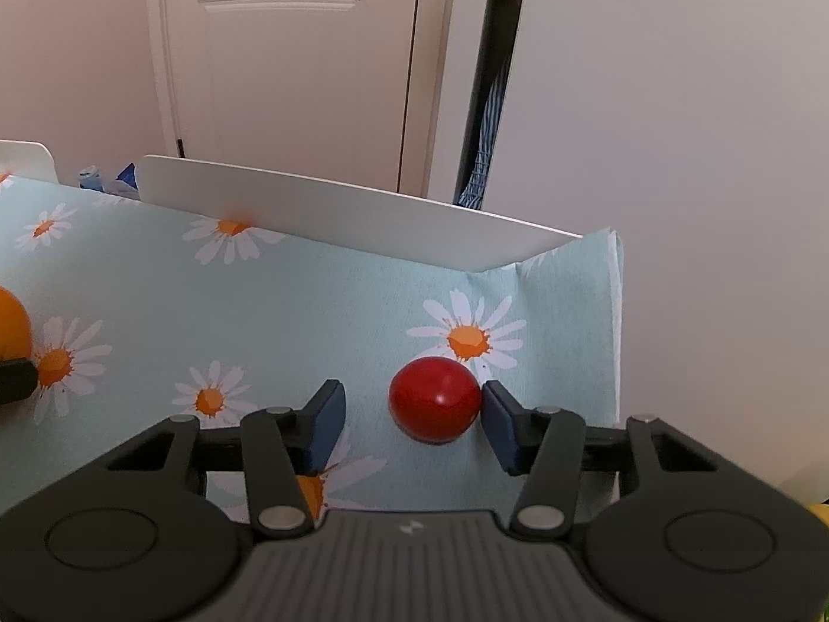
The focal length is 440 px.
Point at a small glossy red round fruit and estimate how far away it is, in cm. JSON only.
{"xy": [434, 401], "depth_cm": 15.0}
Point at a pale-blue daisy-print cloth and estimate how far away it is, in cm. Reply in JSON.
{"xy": [152, 307], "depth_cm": 19.3}
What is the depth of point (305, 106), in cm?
111.4
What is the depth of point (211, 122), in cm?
121.1
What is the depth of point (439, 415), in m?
0.149
